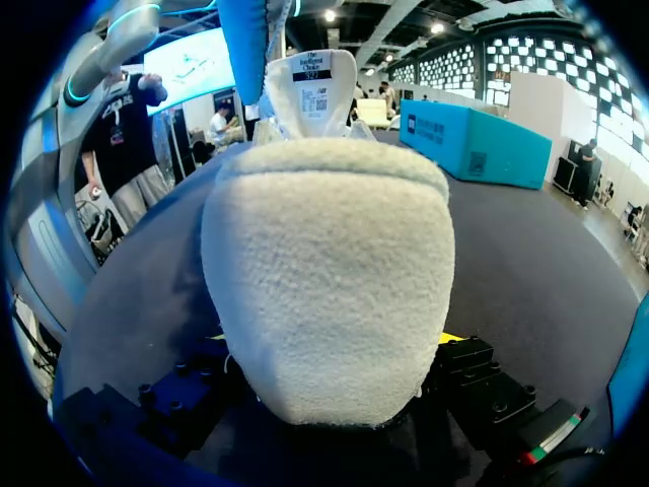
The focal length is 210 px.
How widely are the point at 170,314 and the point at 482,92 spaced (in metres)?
7.176

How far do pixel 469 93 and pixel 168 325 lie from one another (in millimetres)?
6990

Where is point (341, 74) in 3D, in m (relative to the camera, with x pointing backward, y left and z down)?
(-0.119, -0.002, -0.129)

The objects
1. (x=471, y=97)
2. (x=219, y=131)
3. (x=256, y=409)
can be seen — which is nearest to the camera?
(x=256, y=409)

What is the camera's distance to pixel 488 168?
0.319 metres

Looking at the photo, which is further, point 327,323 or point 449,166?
point 449,166

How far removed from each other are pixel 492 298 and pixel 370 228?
0.161 m

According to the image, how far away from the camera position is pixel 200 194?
344mm

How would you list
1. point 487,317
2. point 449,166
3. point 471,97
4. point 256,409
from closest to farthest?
point 256,409, point 487,317, point 449,166, point 471,97

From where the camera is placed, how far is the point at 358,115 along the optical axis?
8.243 feet

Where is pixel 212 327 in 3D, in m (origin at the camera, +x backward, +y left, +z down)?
(-0.133, 0.096, 0.059)

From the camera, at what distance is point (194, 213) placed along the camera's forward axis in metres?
0.280

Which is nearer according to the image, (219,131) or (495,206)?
(495,206)

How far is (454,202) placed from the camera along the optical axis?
0.889 feet

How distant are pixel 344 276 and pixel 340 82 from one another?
15.1 cm

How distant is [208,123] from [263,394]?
4489 mm

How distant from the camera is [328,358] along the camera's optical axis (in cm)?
5.3

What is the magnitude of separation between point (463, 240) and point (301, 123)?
197mm

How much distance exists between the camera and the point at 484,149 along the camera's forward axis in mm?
295

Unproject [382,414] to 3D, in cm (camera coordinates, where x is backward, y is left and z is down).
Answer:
(-6.1, -1.6, 6.2)

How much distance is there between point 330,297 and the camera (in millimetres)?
50

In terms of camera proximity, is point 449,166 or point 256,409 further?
point 449,166

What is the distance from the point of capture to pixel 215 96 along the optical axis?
287.2 cm
